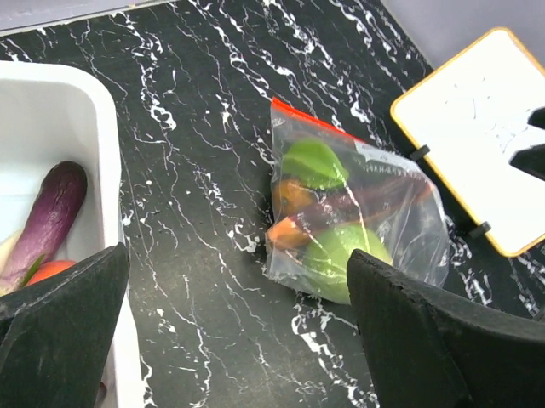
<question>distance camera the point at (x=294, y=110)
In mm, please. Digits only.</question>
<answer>487</answer>
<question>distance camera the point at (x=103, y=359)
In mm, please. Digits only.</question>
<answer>119</answer>
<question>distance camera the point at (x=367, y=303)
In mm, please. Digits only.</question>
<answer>123</answer>
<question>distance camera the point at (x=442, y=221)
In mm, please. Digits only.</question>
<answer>488</answer>
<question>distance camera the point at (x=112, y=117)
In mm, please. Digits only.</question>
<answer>293</answer>
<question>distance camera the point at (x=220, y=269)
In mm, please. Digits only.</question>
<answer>431</answer>
